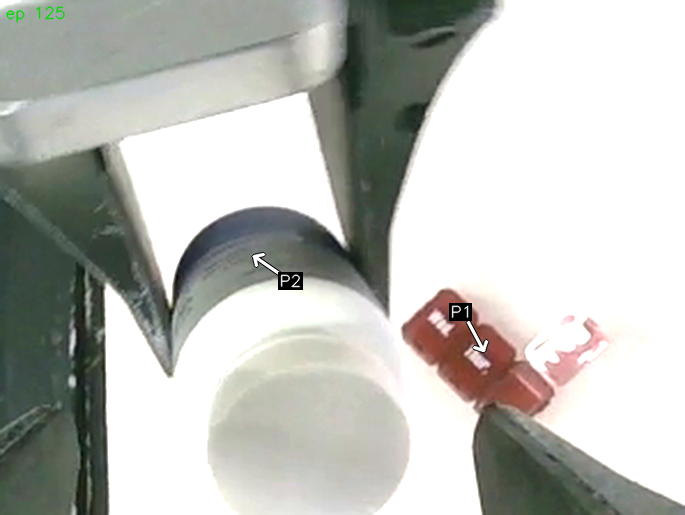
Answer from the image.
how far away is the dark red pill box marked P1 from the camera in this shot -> roughly 50.3 cm
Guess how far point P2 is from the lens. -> roughly 20.2 cm
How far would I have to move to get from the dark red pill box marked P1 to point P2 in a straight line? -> roughly 32.1 cm
